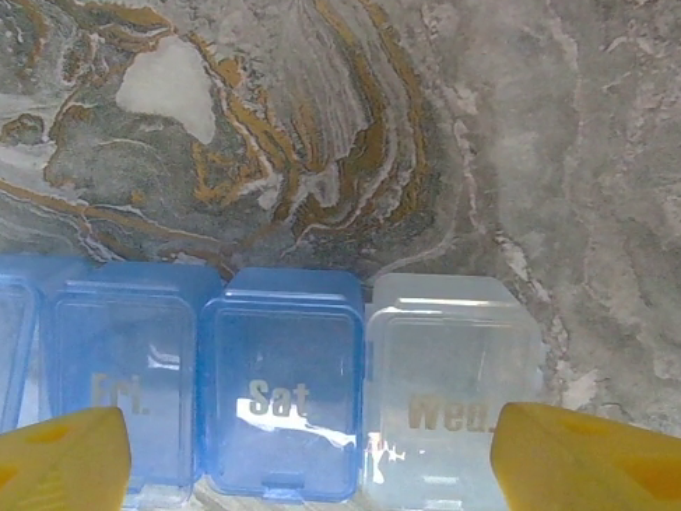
How much does the wrist need to advance for the fingertips to be even with the blue translucent container @ 127,377, in centimetres?

0.7

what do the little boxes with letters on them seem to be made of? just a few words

translucent plastic

how much to nudge the hand left or right for the blue translucent container @ 127,377
Use centimetres. Positive means right.

-3.3

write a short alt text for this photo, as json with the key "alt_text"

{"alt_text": "blue and clear pill organizer boxes labeled with days of the week on a marbled surface, with yellow gripper fingers at the bottom corners"}

wrist camera vertical offset from the tool axis to the blue translucent container @ 127,377
Use centimetres. Count down as positive.

-0.6

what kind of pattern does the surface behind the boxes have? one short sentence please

it has a swirly marble-like pattern in grey and white with golden-brown veins.

